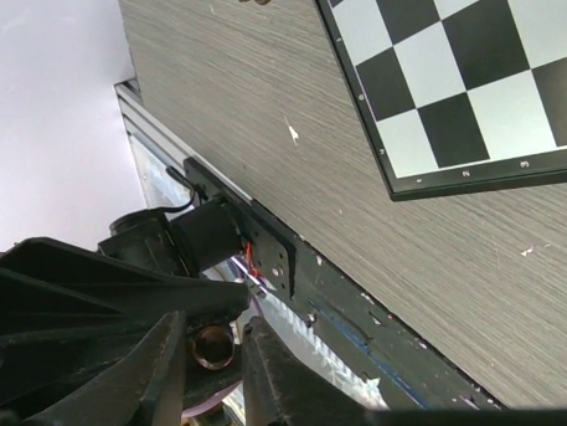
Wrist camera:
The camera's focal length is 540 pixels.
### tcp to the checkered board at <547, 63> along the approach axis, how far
Something like 9.4 centimeters.

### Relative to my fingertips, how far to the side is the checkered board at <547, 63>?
Roughly 12.2 centimeters right.

